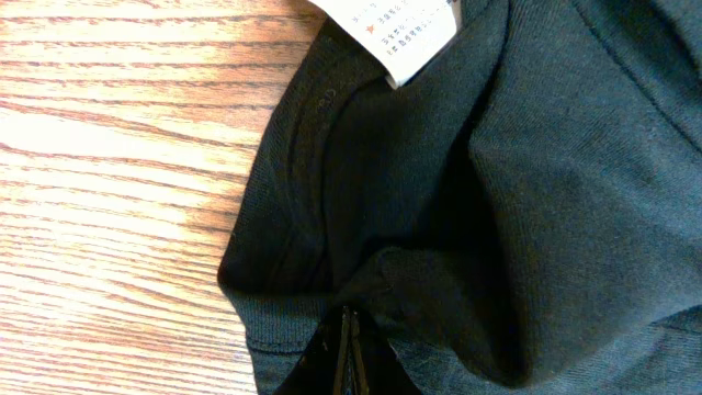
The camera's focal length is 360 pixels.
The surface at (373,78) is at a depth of 89 mm.
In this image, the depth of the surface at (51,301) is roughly 120 mm.
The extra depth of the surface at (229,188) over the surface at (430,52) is 21 mm.
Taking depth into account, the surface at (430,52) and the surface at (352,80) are 20 mm apart.
